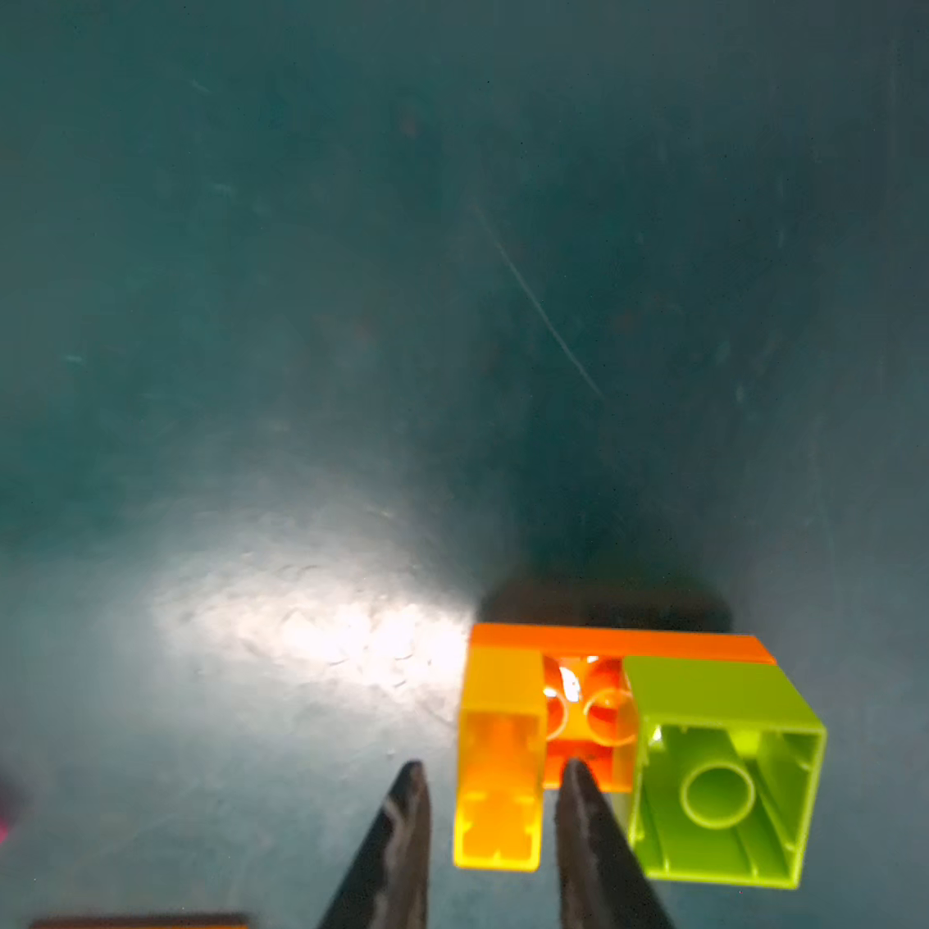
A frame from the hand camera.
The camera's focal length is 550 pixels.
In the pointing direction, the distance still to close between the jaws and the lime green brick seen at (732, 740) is 1.0 centimeters.
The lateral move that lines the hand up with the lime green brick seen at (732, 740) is 4.6 centimeters to the right.
